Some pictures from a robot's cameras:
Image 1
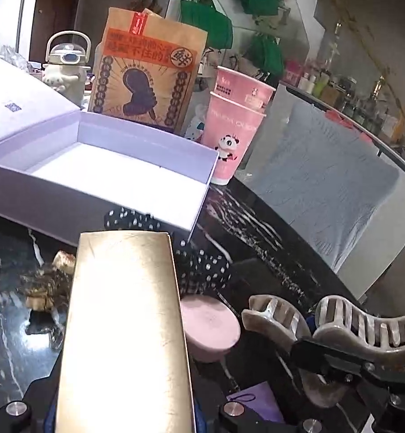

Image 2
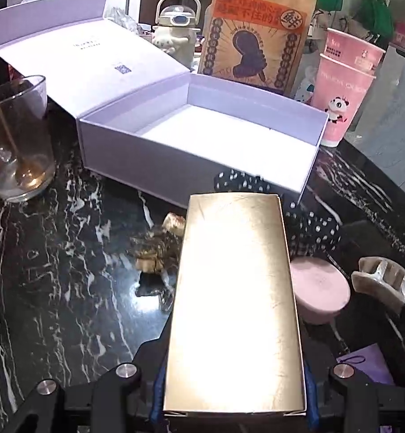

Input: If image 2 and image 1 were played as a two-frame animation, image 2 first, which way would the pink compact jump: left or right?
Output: left
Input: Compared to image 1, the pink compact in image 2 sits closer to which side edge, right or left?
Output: right
